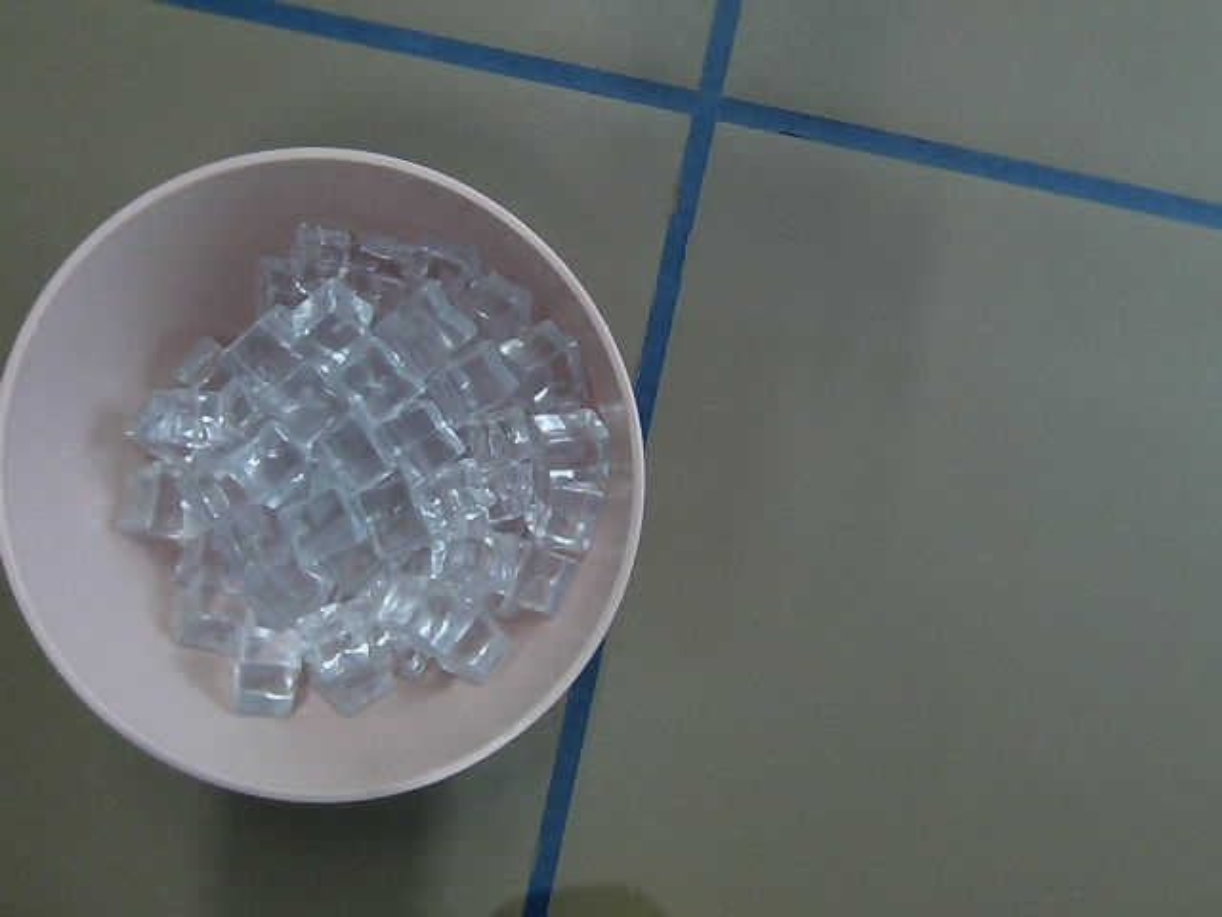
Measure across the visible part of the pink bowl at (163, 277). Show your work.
Physical size ≈ 19.9 cm
Opposite edges: (321, 149), (321, 799)
Size in the image = 799 - 149 = 650 px
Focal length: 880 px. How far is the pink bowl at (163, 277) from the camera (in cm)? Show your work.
Distance = focal length · physical size / size in the image = 880 · 19.9 / 650 = 26.9 cm
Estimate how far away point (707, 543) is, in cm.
36.9
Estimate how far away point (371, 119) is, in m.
0.362
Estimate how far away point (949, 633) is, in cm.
37.1
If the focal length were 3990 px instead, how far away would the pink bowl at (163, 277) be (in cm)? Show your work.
Distance = focal length · physical size / size in the image = 3990 · 19.9 / 650 = 122.2 cm
